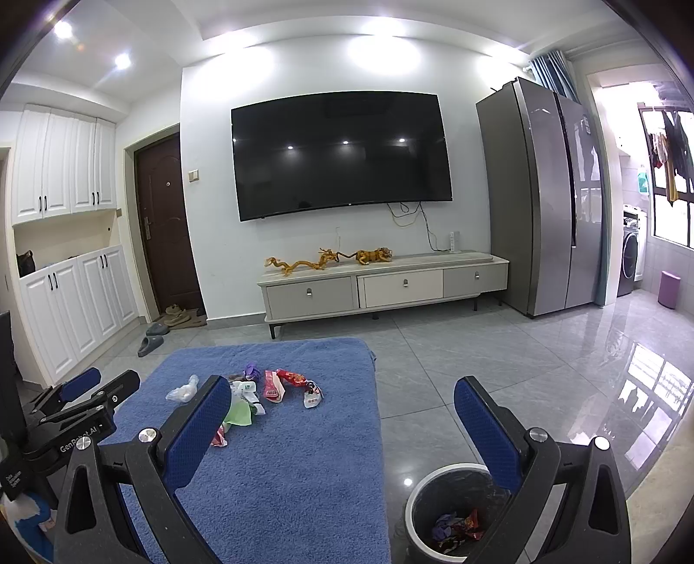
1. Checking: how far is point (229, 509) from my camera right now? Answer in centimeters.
Somewhere near 25.3cm.
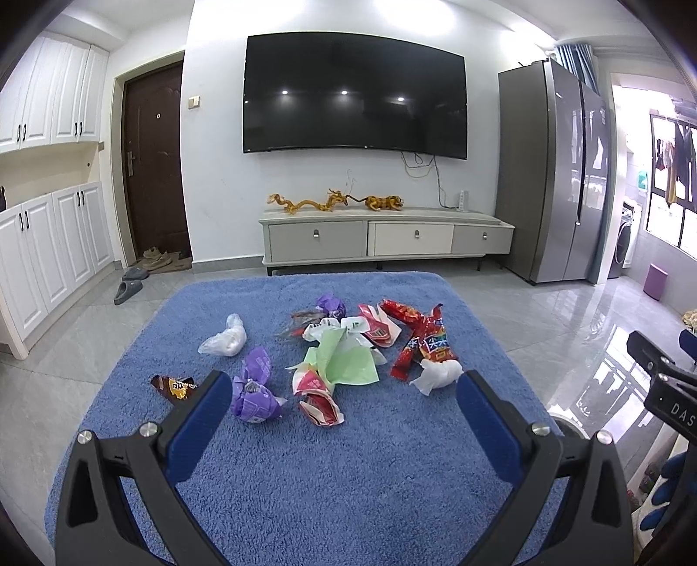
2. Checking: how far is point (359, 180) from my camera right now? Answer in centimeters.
Somewhere near 171.9cm.
